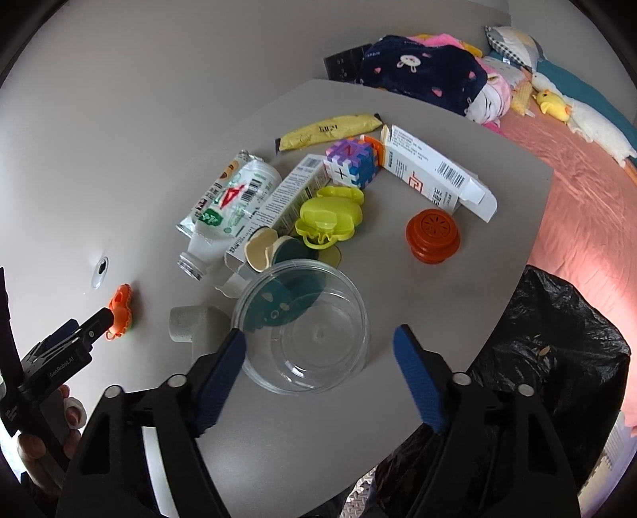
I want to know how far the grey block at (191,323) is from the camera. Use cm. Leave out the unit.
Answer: 18.2
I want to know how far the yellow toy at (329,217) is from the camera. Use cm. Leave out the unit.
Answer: 19.8
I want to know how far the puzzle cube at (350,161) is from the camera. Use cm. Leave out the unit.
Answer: 21.0
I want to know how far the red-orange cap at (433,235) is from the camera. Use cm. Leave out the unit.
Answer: 16.6
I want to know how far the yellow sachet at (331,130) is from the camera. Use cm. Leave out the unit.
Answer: 27.9
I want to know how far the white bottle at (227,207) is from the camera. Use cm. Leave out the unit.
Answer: 23.9
